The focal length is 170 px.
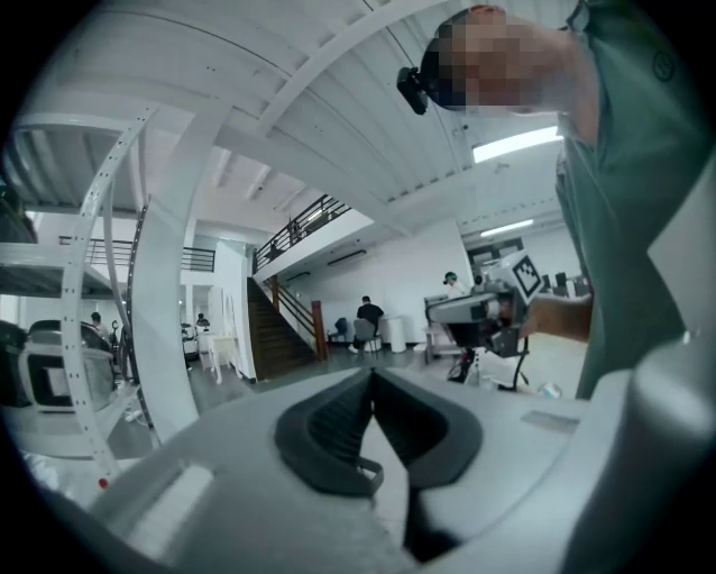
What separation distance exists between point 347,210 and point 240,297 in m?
2.581

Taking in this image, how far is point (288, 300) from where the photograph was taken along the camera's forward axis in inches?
174.67

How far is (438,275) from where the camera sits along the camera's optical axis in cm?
337.6

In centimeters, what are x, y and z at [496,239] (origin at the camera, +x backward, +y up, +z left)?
(-401.4, 138.6, -404.2)

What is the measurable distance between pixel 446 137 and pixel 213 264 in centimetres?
758.8

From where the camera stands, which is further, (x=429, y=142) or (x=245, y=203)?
(x=245, y=203)

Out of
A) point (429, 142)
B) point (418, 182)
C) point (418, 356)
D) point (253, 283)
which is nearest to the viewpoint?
point (429, 142)

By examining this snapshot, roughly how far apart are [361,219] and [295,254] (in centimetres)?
211.5

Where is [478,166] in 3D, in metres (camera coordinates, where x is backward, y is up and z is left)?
(-1.687, 1.622, -1.609)

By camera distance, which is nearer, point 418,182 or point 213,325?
point 418,182

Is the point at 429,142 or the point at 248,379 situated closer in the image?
the point at 429,142

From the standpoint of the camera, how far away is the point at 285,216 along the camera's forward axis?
25.038 ft

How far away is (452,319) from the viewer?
7.91 inches

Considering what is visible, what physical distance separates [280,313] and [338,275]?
6.690 feet

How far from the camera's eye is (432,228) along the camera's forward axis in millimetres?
3434

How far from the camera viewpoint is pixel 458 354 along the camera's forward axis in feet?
10.215

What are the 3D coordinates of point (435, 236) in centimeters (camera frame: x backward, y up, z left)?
(-340.4, 110.5, -169.4)

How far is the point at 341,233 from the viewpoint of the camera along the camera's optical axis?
10.495ft

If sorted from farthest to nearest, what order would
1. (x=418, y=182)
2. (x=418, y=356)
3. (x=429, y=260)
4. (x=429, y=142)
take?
(x=429, y=260)
(x=418, y=356)
(x=418, y=182)
(x=429, y=142)

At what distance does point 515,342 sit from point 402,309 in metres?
3.763

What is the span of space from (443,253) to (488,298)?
3.600m

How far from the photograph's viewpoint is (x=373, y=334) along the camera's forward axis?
123.81 inches

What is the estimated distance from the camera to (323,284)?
17.592ft
